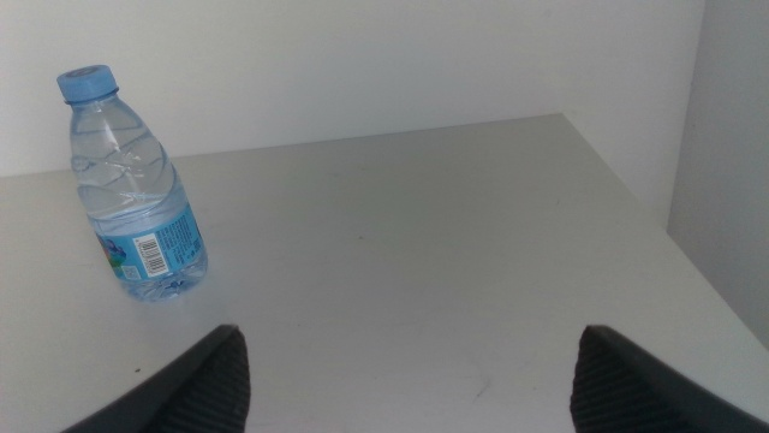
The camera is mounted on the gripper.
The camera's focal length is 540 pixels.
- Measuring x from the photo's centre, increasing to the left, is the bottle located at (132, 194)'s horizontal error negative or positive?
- Positive.
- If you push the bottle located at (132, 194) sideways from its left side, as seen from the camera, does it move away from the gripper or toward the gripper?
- Toward the gripper.
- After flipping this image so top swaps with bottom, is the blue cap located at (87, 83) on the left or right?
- Left.
